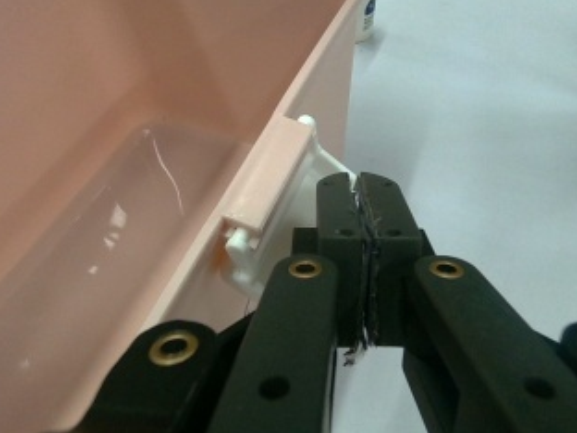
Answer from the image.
Which is closer to where the photo was taken from, the white latch @ column 254, row 222 or the spot at pixel column 465, row 208?
Answer: white latch @ column 254, row 222
How far away from the viewer does the spot at pixel column 193, row 65 sit (centimeters)? Leave out the unit.
Answer: 24
What distance is there between the spot at pixel column 178, row 378 and the white latch @ column 254, row 222 (centimeters)? Leave out the unit.
Answer: 3
What's the distance to the spot at pixel column 529, row 271 from the camera position (centimeters)? Leave out the unit.
Answer: 21
Tell me the distance between the camera and the spot at pixel column 283, row 39. [centimeters] Leave out the unit.
Answer: 20
From where this photo was taken, how far away is the spot at pixel column 352, row 102 (centimeters)? Leave out the unit.
Answer: 28
40 centimetres: is the spot at pixel column 448, row 210 farther than that from the camera? (yes/no)
Answer: no
Estimate the distance from the camera to the spot at pixel column 178, row 378. [centimeters] Leave out the unit.
Answer: 6
